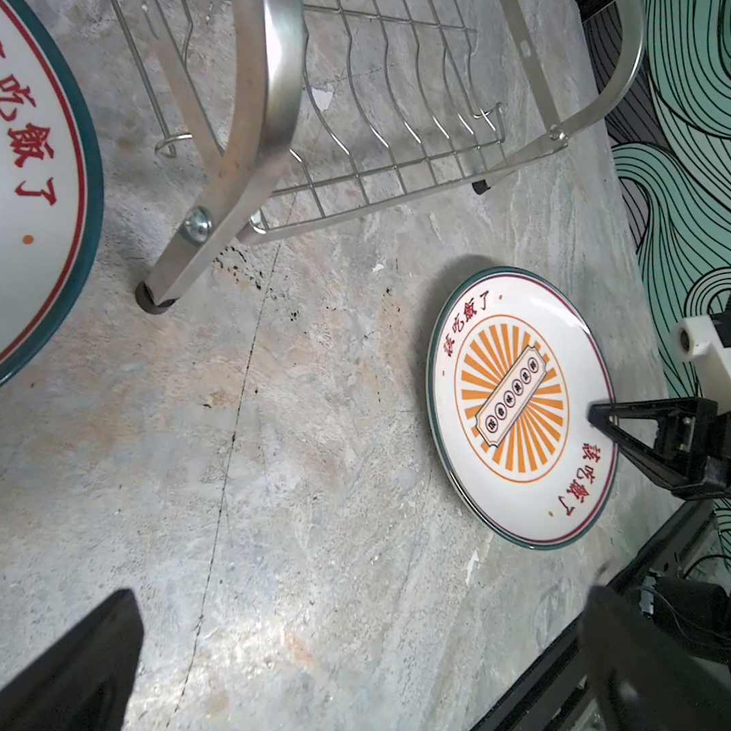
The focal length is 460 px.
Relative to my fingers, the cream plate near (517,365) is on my right.
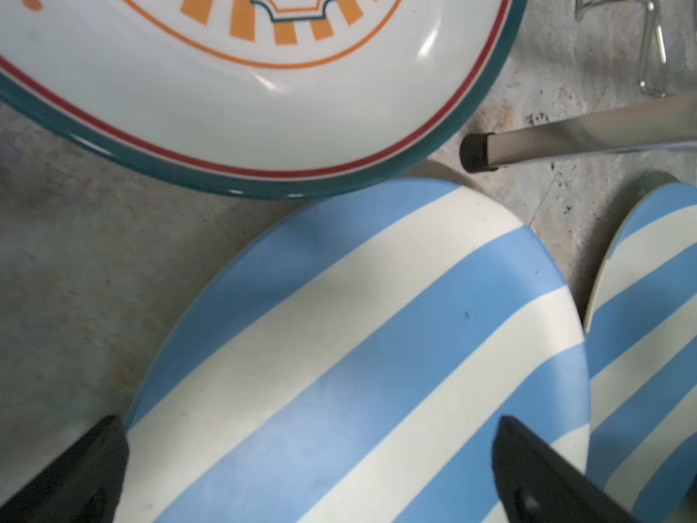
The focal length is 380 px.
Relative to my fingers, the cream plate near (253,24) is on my left.
